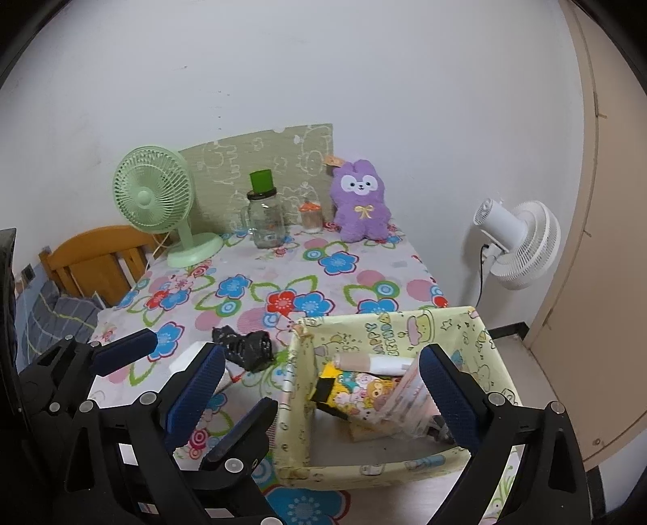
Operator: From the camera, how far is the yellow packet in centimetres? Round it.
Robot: ~22 cm
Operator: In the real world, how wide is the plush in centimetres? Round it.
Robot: ~13 cm
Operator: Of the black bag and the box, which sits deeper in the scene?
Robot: the black bag
